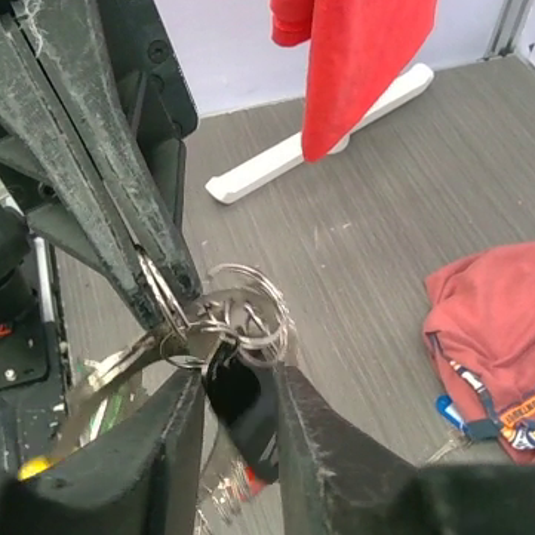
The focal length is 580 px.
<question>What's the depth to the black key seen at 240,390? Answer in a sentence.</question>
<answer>The z-distance from the camera to the black key seen at 240,390 is 13.9 centimetres.</answer>
